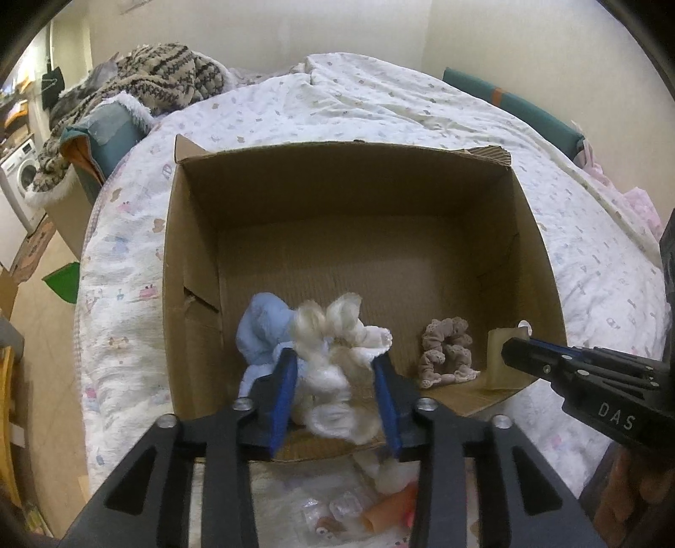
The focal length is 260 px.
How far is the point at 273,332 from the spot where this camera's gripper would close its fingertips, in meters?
0.06

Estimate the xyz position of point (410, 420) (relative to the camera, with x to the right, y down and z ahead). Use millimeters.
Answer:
(24, 43, 73)

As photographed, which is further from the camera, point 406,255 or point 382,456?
point 406,255

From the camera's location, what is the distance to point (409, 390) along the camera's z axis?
8.6cm

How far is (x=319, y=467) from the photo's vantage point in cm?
16.4

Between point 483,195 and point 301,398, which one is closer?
point 301,398

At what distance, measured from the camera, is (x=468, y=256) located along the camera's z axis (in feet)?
0.88

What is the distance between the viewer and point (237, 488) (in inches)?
1.72

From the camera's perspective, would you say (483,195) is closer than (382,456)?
No

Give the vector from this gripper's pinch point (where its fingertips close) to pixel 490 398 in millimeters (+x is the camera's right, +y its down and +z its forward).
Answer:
(99, 36, 1)

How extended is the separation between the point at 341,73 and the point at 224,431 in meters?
1.33

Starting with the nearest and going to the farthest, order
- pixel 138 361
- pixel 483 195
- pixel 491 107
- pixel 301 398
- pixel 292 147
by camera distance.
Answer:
pixel 301 398
pixel 292 147
pixel 138 361
pixel 483 195
pixel 491 107

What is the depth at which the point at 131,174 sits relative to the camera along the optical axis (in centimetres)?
29.4

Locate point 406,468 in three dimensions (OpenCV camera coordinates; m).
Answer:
(0.051, 0.129, 0.147)

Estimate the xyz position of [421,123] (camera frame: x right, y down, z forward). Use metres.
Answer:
(0.273, -0.512, 0.668)

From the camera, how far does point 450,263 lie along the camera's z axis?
26.3cm

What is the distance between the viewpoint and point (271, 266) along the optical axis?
9.16 inches

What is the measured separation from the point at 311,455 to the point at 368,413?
3.6cm

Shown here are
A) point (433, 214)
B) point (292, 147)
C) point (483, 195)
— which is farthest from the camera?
point (433, 214)

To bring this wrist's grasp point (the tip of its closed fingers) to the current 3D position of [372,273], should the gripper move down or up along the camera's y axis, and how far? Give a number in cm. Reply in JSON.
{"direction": "up", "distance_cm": 4.7}

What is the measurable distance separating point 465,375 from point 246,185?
9.18 inches

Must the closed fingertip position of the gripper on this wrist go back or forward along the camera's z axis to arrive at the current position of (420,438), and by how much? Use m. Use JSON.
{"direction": "back", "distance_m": 0.065}

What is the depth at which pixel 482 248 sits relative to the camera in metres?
0.25

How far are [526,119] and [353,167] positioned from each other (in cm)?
119.3

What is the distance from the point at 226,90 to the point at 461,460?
1.08 metres

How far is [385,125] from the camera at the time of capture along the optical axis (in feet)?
1.86

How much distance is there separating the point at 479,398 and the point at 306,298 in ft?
0.53
